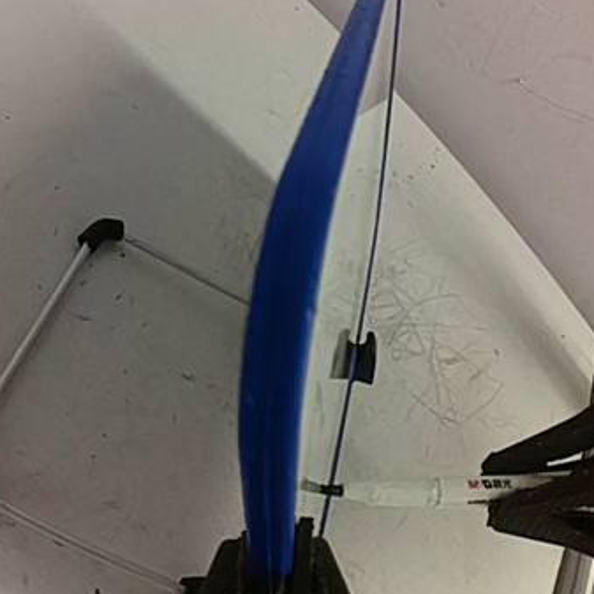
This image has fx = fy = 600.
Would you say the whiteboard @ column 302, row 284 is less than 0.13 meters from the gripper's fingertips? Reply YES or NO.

YES

